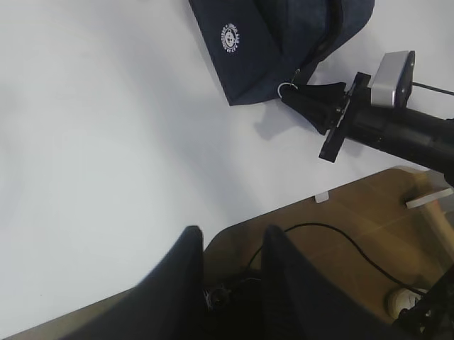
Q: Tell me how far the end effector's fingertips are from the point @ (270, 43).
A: Estimated at 32.5 centimeters.
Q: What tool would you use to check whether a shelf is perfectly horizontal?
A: A spirit level.
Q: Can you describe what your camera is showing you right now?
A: I'm looking at a pale tabletop with a dark, fabric-like item bearing a round light emblem near the top. A black mechanical device reaches in from the right and touches or nearly touches that item. Below the table edge there is a brown floor with dark cables, and my own dark gripper shows at the bottom of the view.
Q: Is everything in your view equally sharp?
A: No, the dark gripper at the bottom edge is blurrier than the tabletop and the things on it.
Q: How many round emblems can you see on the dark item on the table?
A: I can see one round emblem.
